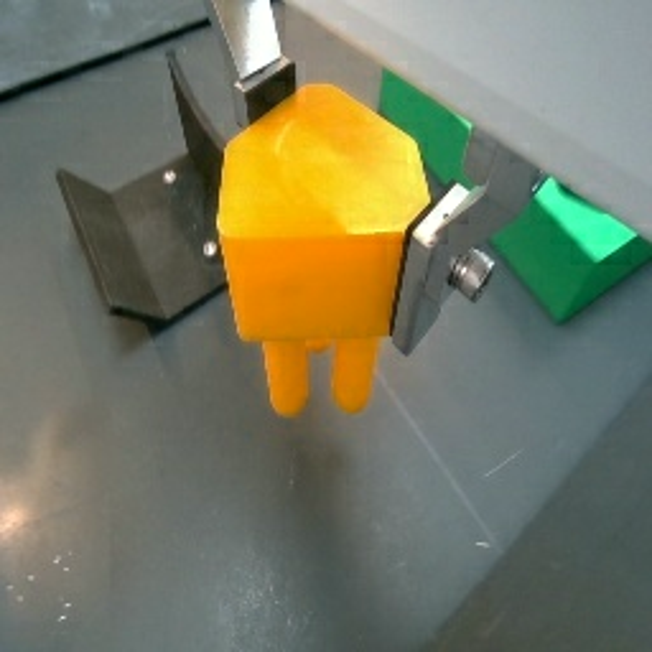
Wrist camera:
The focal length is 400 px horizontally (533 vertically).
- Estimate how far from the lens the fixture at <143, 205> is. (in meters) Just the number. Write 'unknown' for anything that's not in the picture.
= 0.318
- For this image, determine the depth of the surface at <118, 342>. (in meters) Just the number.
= 0.268
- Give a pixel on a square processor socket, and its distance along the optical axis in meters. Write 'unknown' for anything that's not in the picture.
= unknown
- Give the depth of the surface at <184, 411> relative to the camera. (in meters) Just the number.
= 0.246
